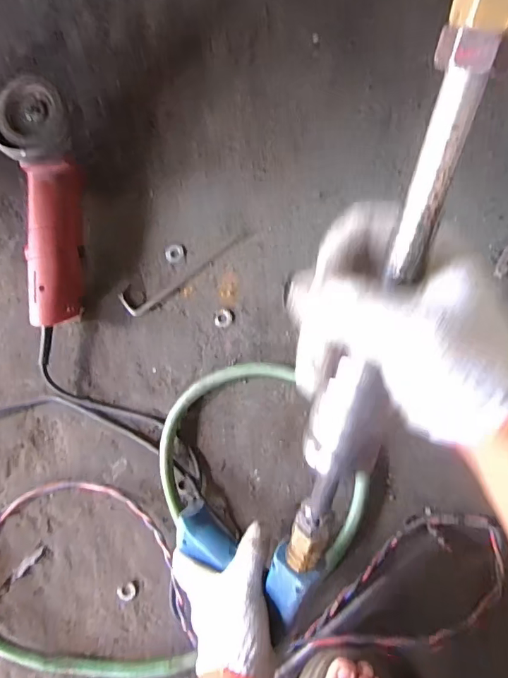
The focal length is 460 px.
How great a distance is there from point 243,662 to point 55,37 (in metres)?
0.766

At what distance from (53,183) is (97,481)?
1.193ft

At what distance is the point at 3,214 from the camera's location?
0.620 metres

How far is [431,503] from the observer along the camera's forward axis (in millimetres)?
547

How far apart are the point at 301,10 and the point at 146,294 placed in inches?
16.58

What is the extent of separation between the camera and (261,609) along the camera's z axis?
0.393 m

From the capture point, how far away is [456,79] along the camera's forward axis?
0.553ft

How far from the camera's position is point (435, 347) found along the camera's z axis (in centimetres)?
19.4

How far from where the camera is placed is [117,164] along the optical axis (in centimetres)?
61.0

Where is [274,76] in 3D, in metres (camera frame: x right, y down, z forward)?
(0.026, -0.344, 0.607)

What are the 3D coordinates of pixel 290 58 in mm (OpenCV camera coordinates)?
(47, -366, 605)

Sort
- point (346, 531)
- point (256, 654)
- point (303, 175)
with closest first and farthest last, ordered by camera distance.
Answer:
point (256, 654)
point (346, 531)
point (303, 175)

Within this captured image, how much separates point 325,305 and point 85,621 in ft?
1.872

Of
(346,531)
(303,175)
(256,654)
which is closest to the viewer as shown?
(256,654)

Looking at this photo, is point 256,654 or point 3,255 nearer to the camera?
point 256,654

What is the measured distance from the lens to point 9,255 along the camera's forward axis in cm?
61.5

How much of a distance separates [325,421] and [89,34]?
0.647 m

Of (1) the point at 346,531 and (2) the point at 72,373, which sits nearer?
(1) the point at 346,531

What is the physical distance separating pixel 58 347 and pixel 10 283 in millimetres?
111

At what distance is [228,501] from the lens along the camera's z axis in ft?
1.854

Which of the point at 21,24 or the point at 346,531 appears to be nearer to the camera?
the point at 346,531

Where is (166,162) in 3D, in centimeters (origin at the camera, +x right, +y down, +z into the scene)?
(-11.4, -23.1, 60.8)

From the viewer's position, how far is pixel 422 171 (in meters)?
0.189
